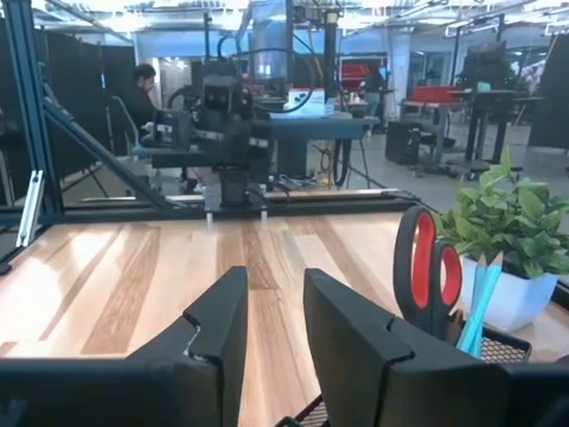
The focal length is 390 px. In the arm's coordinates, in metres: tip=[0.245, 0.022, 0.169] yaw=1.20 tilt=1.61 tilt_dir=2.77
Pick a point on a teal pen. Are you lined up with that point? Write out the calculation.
Teal pen: at (481, 304)
Spot straight below the gripper: below the picture
Offset right in the picture ~ 0.142 m
Offset up in the picture ~ 0.111 m
Picture right, in the arm's axes = (cos(yaw), sin(yaw)) = (cos(1.20), sin(1.20)) = (0.362, 0.932)
Picture up, in the arm's axes = (-sin(yaw), cos(yaw)) = (-0.932, 0.362)
Move = offset right * picture right + offset up * picture up = 0.142 * (0.362, 0.932) + 0.111 * (-0.932, 0.362) = (-0.052, 0.173) m
New position = tip + move = (0.245, 0.022) + (-0.052, 0.173) = (0.193, 0.195) m
Distance to move = sqrt((-0.052)**2 + 0.173**2) = 0.181 m
Lined up (within 0.02 m)? 0.181 >= 0.02, so no
